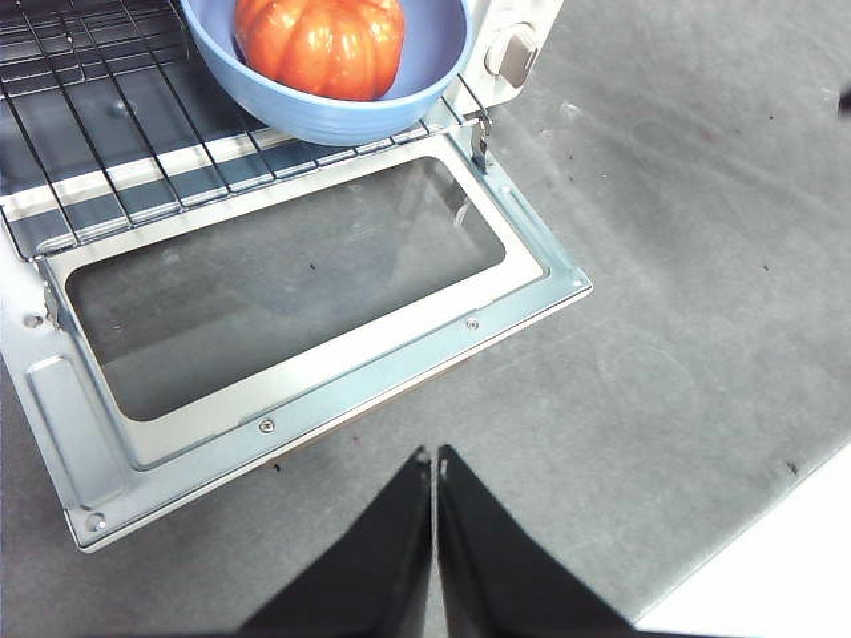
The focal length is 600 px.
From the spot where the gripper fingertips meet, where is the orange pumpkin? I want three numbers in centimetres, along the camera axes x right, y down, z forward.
(-4.9, -16.1, 17.1)

